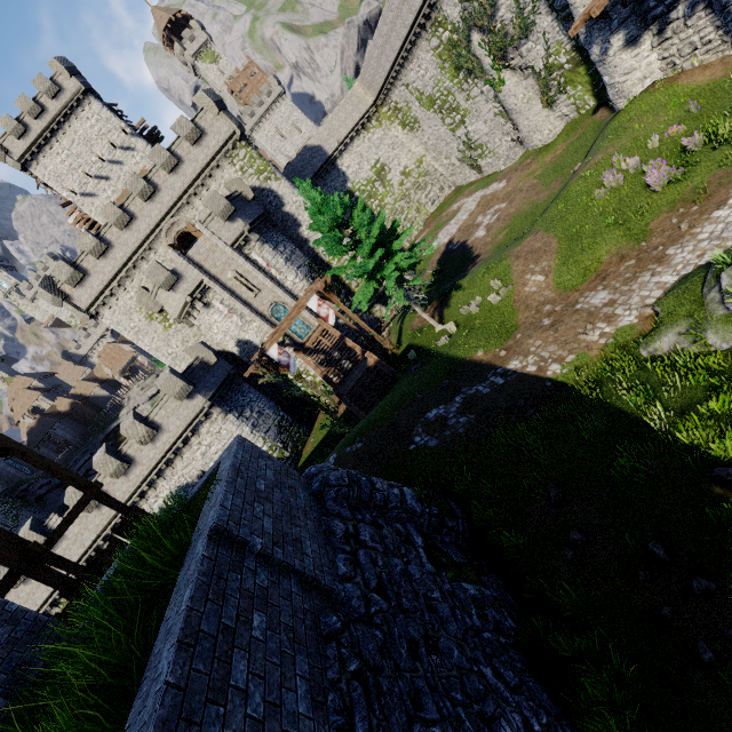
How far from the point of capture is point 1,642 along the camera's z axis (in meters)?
6.21

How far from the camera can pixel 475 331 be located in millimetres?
18391

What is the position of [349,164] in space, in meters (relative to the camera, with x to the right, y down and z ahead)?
(-1.88, -22.84, 41.41)

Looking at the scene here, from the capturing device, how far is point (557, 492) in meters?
8.45

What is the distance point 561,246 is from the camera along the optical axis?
17.1 m

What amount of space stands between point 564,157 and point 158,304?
3261cm

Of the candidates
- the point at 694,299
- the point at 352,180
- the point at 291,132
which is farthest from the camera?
the point at 291,132

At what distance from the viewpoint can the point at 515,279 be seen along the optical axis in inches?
727

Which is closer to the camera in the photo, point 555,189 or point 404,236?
point 404,236

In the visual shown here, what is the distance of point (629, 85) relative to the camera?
19.6 meters

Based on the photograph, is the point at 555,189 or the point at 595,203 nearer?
the point at 595,203

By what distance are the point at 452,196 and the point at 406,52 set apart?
1419 cm

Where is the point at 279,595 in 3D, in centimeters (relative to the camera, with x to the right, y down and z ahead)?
(-108, 287, 458)

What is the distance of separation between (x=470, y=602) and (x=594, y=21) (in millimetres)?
26728

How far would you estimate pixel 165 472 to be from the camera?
2709cm

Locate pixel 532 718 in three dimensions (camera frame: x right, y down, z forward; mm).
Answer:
(2240, 4749, 4926)

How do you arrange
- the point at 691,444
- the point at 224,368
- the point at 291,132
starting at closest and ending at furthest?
the point at 691,444, the point at 224,368, the point at 291,132

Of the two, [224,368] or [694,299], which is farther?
[224,368]

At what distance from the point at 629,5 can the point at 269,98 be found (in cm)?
6776

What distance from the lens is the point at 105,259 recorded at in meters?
30.0

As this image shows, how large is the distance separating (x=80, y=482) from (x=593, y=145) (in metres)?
30.3

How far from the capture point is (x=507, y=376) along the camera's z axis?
14.2 m

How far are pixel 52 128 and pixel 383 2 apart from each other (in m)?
62.9
